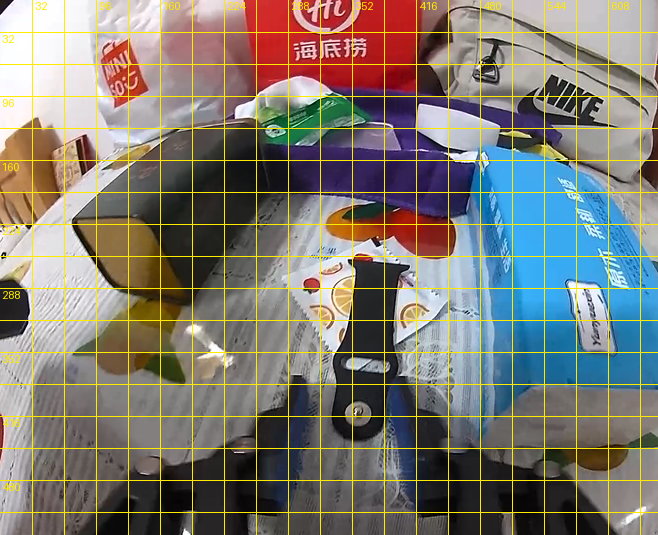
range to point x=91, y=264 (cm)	21
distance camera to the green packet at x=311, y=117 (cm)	27
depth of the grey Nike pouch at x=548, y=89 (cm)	27
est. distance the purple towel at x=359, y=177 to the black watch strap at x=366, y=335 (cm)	12
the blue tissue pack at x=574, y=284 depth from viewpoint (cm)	8
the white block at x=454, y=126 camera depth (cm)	23
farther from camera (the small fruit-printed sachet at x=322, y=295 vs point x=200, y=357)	small fruit-printed sachet at x=322, y=295
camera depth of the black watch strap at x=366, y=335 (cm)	14
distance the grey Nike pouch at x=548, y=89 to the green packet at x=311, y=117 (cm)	29
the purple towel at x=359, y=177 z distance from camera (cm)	21
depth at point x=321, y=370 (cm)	13
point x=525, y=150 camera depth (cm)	20
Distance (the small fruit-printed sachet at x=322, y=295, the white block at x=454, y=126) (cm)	19
